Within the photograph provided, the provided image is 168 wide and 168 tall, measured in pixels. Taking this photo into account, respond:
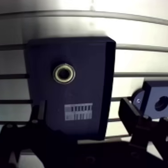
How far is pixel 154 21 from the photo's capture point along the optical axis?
268 mm

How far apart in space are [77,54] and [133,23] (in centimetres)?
10.7

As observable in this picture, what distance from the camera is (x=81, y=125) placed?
32.5 centimetres

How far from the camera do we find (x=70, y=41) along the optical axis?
236mm

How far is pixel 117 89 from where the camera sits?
0.309 meters

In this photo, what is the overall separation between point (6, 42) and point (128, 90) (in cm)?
22.6

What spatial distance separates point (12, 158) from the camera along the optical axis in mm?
91

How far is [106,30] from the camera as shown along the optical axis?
256 mm

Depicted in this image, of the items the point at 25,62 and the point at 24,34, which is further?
the point at 25,62

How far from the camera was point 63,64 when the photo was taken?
253mm

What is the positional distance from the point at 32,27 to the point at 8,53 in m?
0.057

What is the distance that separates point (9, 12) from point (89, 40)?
0.404 feet

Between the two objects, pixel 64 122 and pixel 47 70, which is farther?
pixel 64 122

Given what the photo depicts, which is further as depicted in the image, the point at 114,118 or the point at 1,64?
the point at 114,118

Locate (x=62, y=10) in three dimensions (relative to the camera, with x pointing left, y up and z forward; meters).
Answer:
(0.029, 0.109, 0.237)

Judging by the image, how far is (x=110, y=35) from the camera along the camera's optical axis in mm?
260

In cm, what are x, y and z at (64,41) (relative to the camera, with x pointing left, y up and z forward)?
(2.6, 5.9, 23.5)
